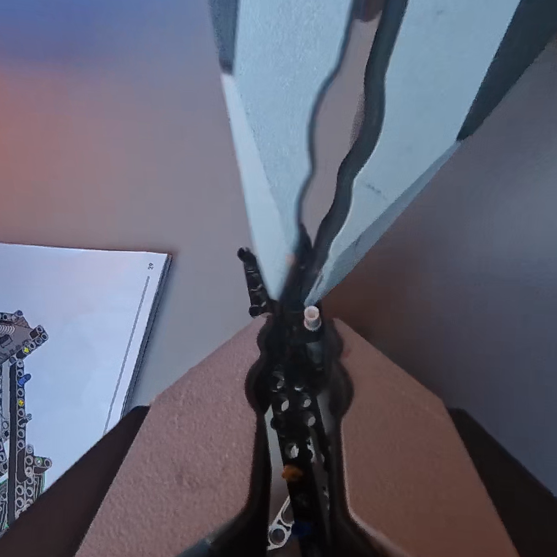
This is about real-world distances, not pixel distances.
### How far is the spot at pixel (211, 35) to the spot at pixel (494, 318)? Tell me briefly.
Just about 25.8 centimeters.

### Distance from the spot at pixel (430, 103) to the spot at pixel (96, 449)? Tell me briefly.
10.9 centimeters or so.

### please estimate depth for the spot at pixel (353, 254)
Answer in a sentence.
It's roughly 13.6 centimeters from the lens.

### Find the depth of the spot at pixel (98, 143). Tell me briefly.
29.4 centimeters or so.

### For this photo, is the spot at pixel (538, 289) or the spot at pixel (211, 35) closer to the camera? Tell me briefly.
the spot at pixel (538, 289)

### Compared with the spot at pixel (494, 318), is the spot at pixel (96, 449) farther from the camera?
no

